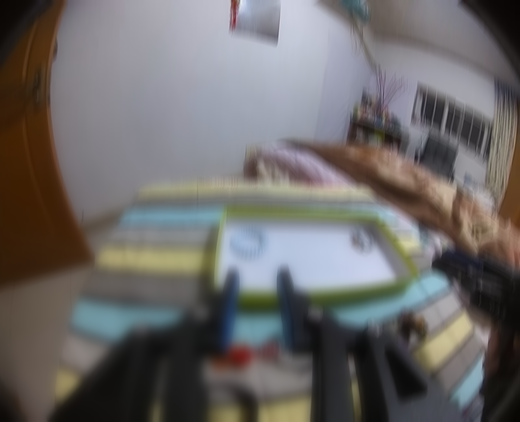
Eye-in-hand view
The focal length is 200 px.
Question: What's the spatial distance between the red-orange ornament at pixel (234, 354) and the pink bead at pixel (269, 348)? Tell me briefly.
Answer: Roughly 34 mm in a straight line.

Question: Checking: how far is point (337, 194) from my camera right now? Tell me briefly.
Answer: Approximately 444 mm.

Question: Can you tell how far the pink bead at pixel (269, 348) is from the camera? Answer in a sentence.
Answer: It's about 162 mm away.

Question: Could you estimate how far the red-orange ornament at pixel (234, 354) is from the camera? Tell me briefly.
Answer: Around 150 mm.

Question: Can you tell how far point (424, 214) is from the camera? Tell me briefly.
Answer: Maybe 492 mm.

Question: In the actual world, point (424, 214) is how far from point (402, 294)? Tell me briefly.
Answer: Close to 462 mm.

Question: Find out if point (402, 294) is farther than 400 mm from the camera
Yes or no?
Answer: no

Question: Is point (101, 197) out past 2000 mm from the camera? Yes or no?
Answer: no

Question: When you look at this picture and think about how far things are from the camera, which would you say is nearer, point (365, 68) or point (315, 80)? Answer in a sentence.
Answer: It looks like point (315, 80) is nearer.

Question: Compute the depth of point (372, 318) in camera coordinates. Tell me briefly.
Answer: 193 mm, roughly.

